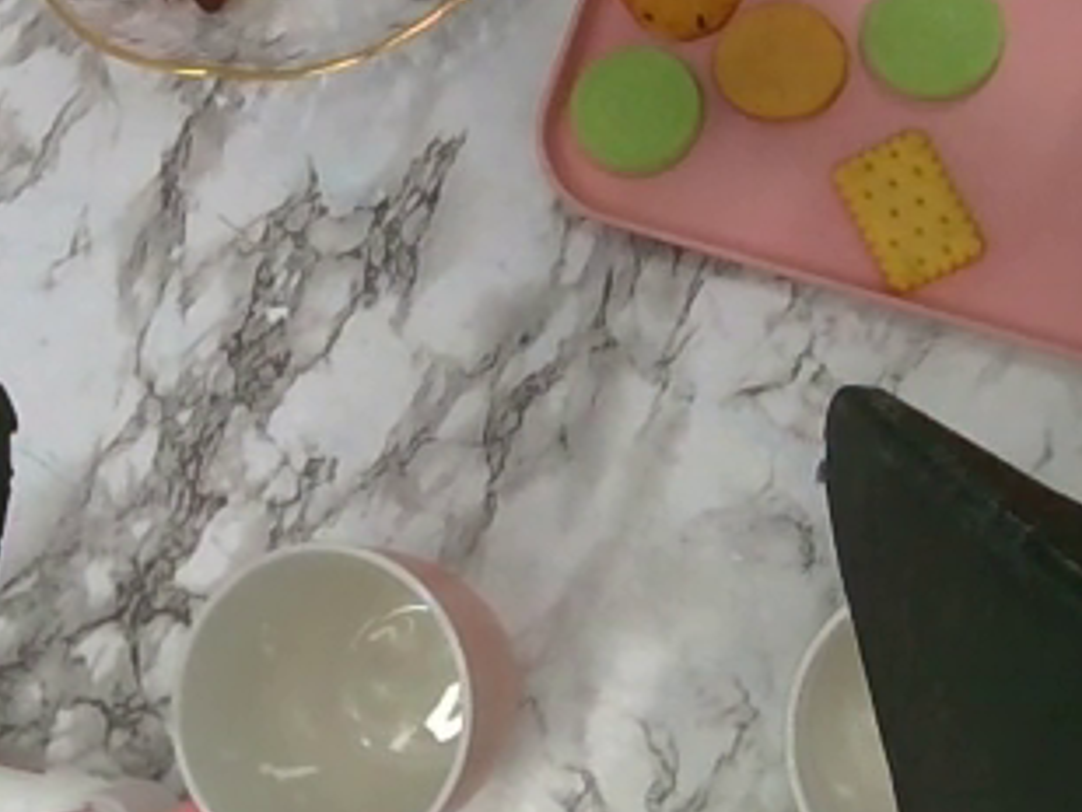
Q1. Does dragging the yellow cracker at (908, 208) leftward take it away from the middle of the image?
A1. no

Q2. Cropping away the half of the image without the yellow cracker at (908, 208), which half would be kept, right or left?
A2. right

